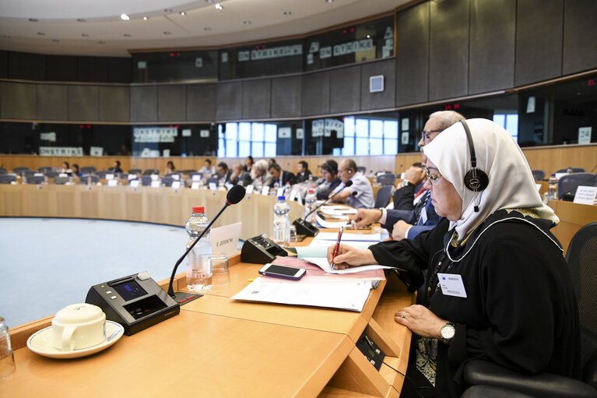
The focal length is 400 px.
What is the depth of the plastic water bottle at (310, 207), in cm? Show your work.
Edges: (311, 187), (309, 222)
Real size ~ 28.7 cm
Size in pixels = sqrt((311 - 309)**2 + (222 - 187)**2) = 35 px
Depth = focal length * real size / size in pixels = 400 * 28.7 / 35 = 328.0 cm
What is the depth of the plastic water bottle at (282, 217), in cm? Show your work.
Edges: (281, 195), (281, 245)
Real size ~ 27.2 cm
Size in pixels = 245 - 195 = 50 px
Depth = focal length * real size / size in pixels = 400 * 27.2 / 50 = 217.6 cm
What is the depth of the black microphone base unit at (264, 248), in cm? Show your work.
Edges: (240, 253), (288, 253)
Real size ~ 19.7 cm
Size in pixels = 288 - 240 = 48 px
Depth = focal length * real size / size in pixels = 400 * 19.7 / 48 = 164.2 cm
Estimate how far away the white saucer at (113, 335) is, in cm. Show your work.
Edges: (26, 345), (123, 335)
Real size ~ 20.2 cm
Size in pixels = sqrt((123 - 26)**2 + (345 - 335)**2) = 98 px
Depth = focal length * real size / size in pixels = 400 * 20.2 / 98 = 82.4 cm
